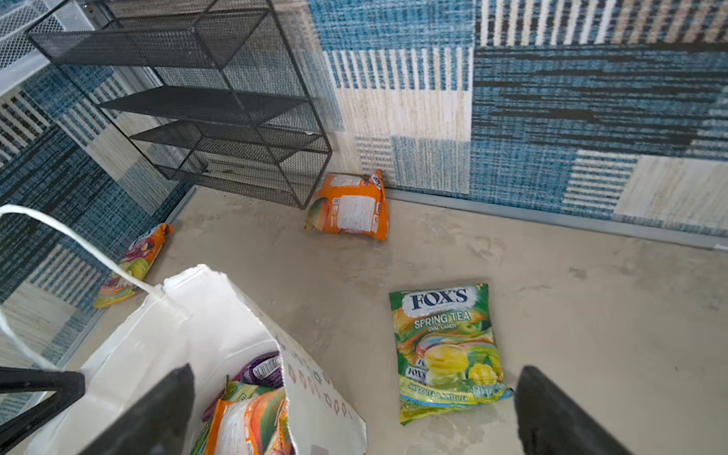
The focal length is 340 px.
* **foreground pick, the yellow-green pouch at (447, 348) vs pixel (268, 430):** pixel (268, 430)
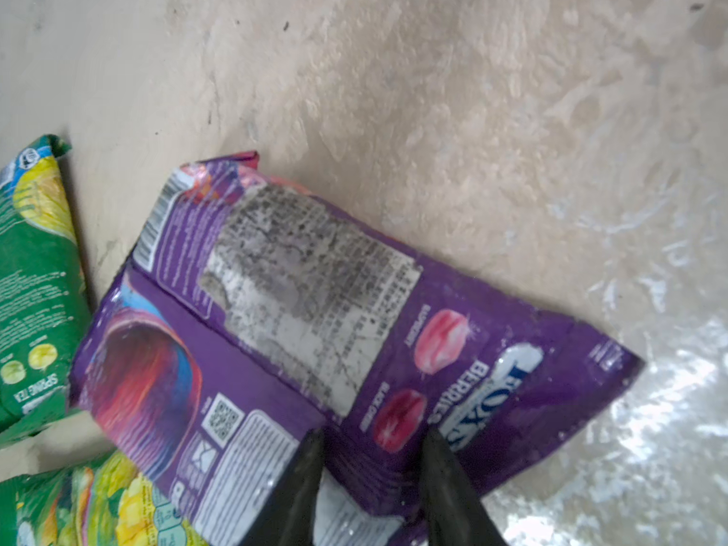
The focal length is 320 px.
* **foreground pick, pixel (98, 342) vs the purple snack at (317, 291):** the purple snack at (317, 291)
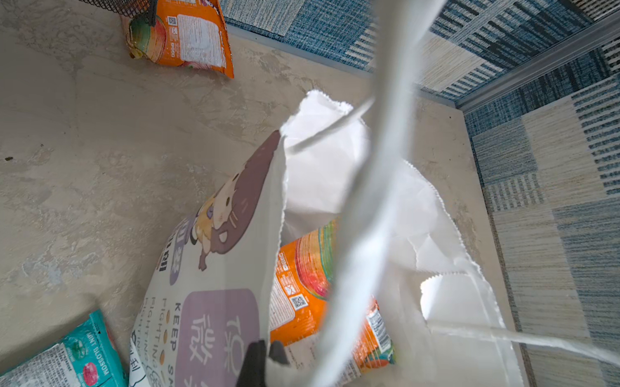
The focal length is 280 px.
* **foreground pick, pixel (120, 132) vs pixel (81, 234):** pixel (81, 234)
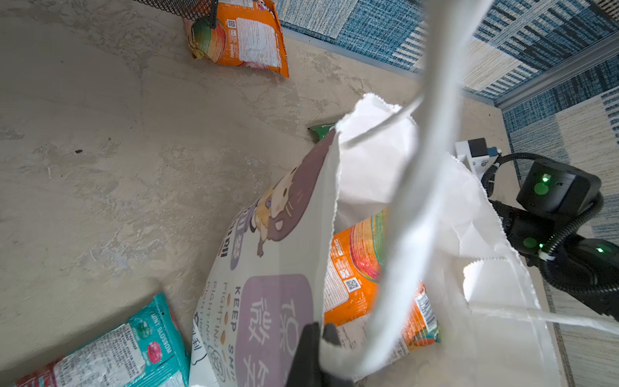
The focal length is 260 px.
* **foreground pick, pixel (613, 141) vs the orange pouch at (358, 272):** the orange pouch at (358, 272)
